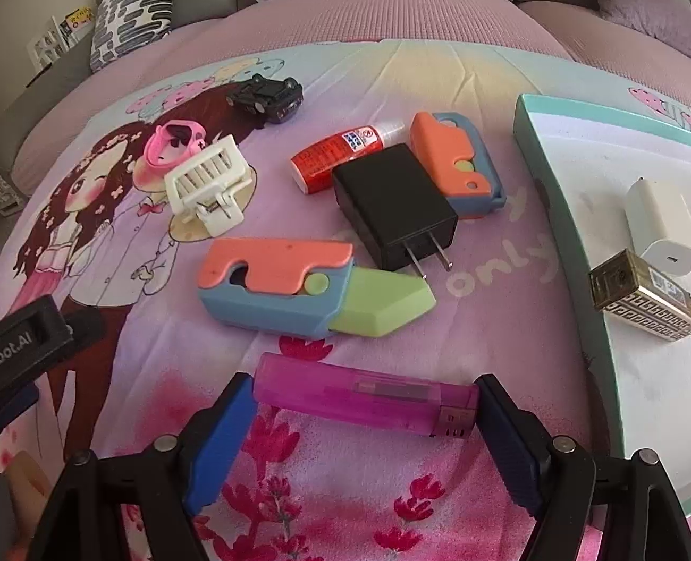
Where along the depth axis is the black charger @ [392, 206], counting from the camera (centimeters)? 13.4
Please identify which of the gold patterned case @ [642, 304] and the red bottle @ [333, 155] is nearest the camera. gold patterned case
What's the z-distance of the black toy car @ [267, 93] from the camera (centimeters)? 20.2
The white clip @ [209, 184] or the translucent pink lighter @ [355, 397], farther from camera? white clip
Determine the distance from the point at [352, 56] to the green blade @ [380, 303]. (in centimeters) 26.1
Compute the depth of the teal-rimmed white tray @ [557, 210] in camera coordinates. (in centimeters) 12.5
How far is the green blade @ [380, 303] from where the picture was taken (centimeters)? 12.4
